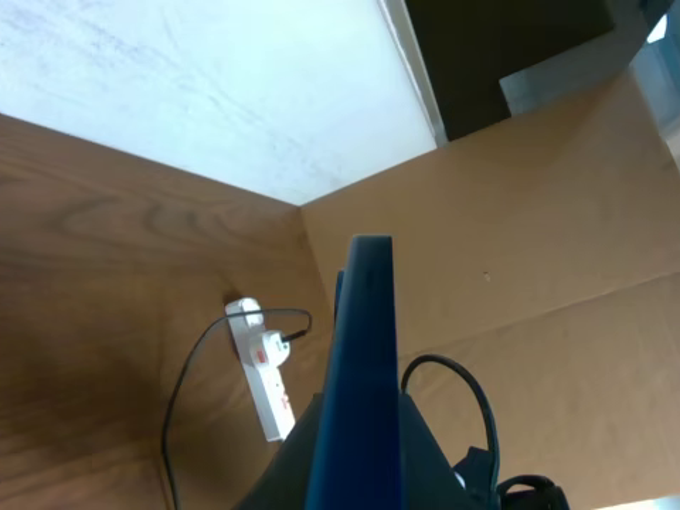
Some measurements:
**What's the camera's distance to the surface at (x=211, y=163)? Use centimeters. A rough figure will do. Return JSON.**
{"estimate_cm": 72}

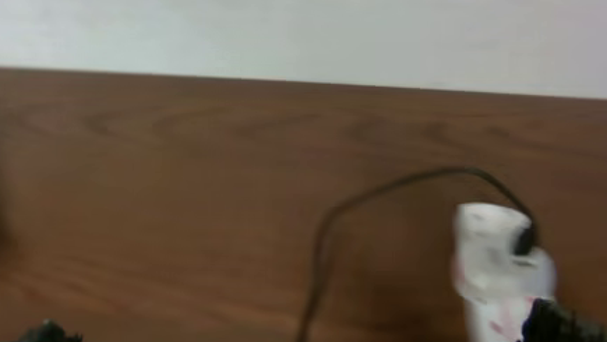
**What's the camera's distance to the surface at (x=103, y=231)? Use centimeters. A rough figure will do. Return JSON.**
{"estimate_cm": 45}

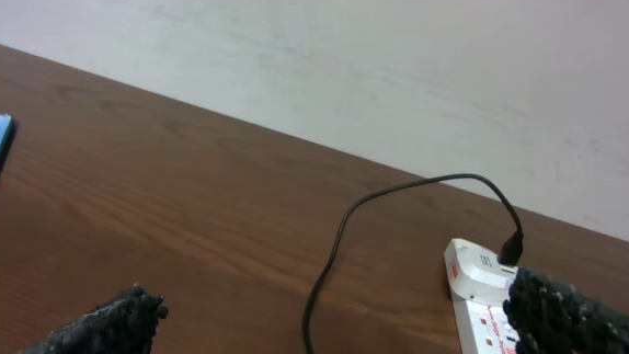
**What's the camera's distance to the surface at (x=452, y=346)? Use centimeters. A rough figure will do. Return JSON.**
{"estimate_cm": 31}

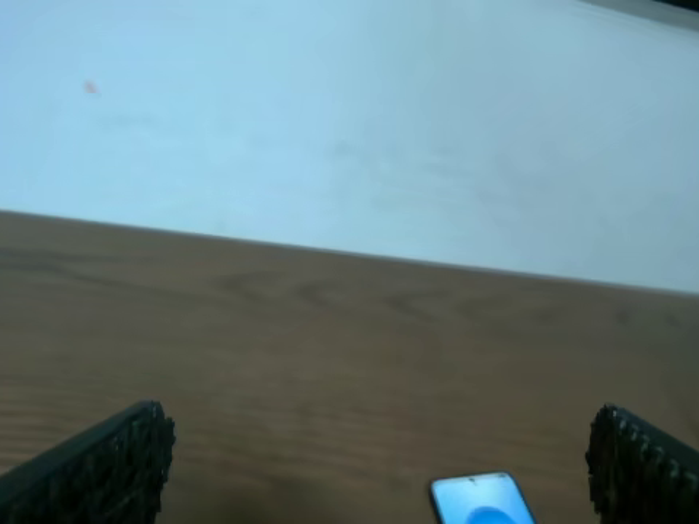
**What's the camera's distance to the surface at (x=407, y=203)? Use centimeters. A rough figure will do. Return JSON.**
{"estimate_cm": 63}

